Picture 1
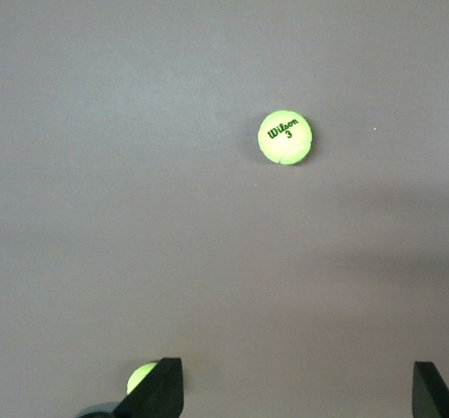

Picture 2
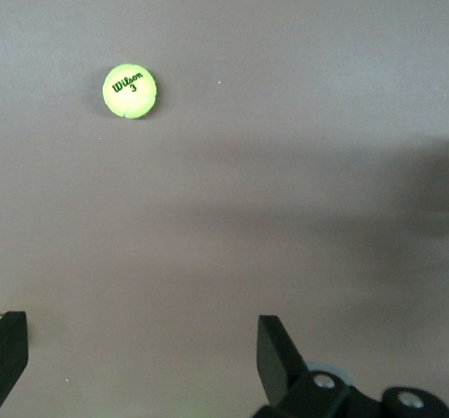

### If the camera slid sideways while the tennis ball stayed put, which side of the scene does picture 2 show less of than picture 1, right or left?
left

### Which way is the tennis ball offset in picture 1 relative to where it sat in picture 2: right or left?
right

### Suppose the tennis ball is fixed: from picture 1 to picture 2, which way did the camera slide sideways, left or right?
right

